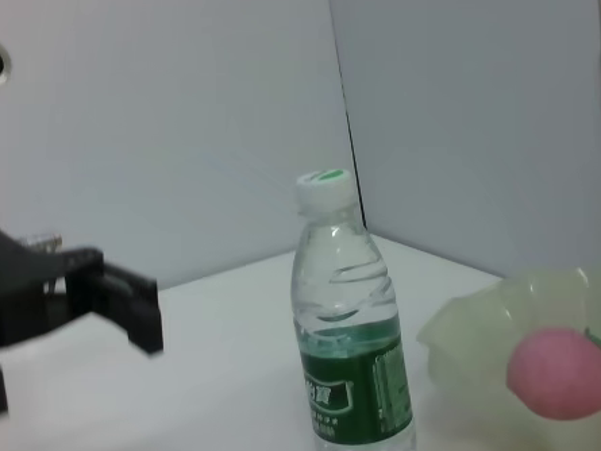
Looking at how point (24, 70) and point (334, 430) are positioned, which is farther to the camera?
point (24, 70)

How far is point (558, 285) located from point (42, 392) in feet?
1.387

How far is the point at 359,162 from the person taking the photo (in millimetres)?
962

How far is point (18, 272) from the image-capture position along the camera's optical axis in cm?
39.2

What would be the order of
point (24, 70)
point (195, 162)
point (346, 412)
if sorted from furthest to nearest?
point (195, 162), point (24, 70), point (346, 412)

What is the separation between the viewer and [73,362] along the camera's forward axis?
737 mm

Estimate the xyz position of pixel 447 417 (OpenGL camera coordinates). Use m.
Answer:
(0.096, -0.125, -0.536)

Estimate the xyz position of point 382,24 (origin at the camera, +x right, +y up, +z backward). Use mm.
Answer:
(84, 205, -833)

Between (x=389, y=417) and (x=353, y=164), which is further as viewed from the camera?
(x=353, y=164)

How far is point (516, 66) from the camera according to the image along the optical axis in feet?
2.191

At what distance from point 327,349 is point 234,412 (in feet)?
0.558

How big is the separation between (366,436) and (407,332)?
9.01 inches

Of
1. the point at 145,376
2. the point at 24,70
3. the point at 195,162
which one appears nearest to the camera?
the point at 145,376

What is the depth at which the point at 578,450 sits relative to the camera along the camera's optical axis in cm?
43.3

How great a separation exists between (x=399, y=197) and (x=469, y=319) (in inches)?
13.87

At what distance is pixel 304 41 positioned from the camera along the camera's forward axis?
3.001ft

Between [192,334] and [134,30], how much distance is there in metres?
0.318

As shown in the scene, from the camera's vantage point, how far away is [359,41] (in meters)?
0.885

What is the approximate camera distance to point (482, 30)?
0.695 meters

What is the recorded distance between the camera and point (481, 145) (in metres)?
0.738

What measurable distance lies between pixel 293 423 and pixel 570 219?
279mm

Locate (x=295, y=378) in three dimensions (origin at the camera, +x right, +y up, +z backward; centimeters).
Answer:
(-0.4, -11.8, -63.2)
